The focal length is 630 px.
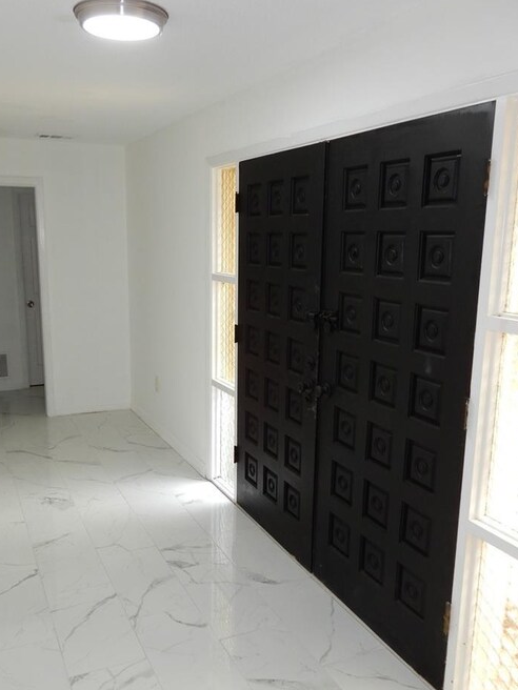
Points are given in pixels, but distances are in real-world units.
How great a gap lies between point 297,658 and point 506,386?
134 centimetres

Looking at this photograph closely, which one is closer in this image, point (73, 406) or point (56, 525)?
point (56, 525)

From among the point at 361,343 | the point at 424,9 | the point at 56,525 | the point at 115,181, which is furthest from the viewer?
the point at 115,181

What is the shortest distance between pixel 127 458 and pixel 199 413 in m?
0.74

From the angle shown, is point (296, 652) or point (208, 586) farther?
point (208, 586)

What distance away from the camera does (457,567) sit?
218cm

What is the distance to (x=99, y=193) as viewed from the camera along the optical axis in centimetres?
557

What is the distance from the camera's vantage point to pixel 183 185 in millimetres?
4323

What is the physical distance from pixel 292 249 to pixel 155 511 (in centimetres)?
179

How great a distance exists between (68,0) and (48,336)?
384 cm

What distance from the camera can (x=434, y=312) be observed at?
7.28 ft

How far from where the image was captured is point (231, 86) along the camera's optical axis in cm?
333

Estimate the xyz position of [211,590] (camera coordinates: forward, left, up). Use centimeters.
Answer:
(292, 22, -115)

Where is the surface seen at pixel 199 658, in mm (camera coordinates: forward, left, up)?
(2441, 234, -1240)

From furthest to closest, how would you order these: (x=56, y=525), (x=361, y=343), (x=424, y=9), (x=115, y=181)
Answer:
(x=115, y=181)
(x=56, y=525)
(x=361, y=343)
(x=424, y=9)

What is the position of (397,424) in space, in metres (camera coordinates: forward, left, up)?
(2.42, -0.53, -0.30)

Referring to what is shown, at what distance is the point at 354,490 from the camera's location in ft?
8.87

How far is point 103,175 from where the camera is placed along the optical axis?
557 cm

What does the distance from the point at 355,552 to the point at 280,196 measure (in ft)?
5.61

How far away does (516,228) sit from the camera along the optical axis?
6.48ft

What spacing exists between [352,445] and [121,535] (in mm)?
1504

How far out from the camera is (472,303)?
205 cm

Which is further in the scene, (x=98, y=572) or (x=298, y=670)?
(x=98, y=572)
